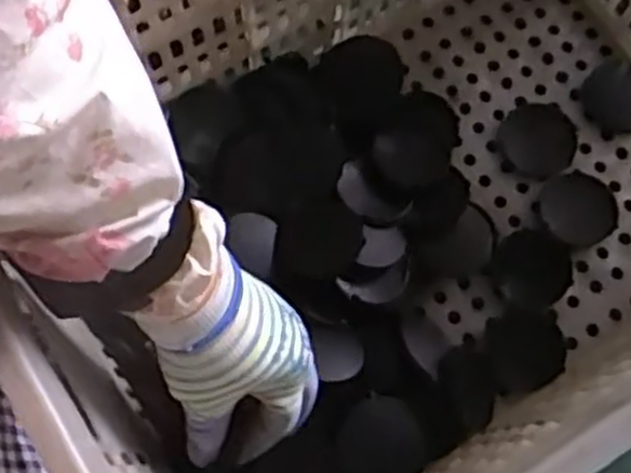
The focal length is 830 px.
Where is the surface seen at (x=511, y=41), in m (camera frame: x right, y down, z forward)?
(0.166, -0.166, 0.711)

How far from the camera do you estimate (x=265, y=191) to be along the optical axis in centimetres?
63.7

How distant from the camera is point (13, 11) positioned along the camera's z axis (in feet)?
0.914

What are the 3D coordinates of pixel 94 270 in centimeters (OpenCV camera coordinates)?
(-9.7, 1.5, 36.0)

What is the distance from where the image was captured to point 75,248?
350mm

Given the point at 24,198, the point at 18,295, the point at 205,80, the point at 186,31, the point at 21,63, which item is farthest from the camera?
the point at 205,80

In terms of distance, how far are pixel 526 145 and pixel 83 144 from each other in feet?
1.463

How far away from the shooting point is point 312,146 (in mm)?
619

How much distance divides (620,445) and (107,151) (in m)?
0.253

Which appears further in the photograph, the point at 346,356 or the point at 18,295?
the point at 346,356

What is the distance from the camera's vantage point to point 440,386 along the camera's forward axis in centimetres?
59.7

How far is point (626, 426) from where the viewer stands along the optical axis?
0.368 m

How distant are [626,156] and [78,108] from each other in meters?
0.500

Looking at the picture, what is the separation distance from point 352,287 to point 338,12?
212mm

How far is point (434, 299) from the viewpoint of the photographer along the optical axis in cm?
65.0

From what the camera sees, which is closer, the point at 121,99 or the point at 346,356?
the point at 121,99

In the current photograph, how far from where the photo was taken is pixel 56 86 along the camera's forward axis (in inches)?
12.27

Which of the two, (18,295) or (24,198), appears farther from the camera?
(18,295)

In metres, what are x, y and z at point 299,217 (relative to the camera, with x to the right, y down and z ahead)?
(-0.012, -0.015, 0.657)

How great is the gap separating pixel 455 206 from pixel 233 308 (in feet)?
0.849

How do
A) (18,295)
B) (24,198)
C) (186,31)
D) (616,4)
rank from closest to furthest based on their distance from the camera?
(24,198), (18,295), (186,31), (616,4)

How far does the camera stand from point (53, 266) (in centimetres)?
36.1

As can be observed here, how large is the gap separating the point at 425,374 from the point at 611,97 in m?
0.290
